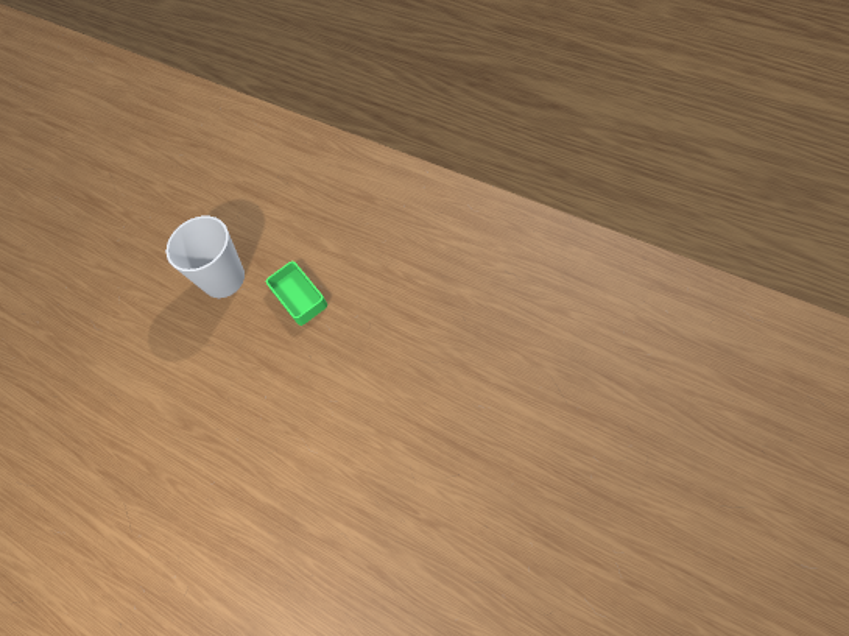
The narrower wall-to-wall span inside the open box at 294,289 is 0.038m.
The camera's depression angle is 58 deg.
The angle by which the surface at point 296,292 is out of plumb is 90 deg.
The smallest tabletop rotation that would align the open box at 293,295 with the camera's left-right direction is 54 deg.
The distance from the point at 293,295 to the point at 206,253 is 0.127m.
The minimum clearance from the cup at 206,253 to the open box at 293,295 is 0.037m.
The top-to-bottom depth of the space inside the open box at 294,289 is 0.015m.
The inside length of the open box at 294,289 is 0.070m.
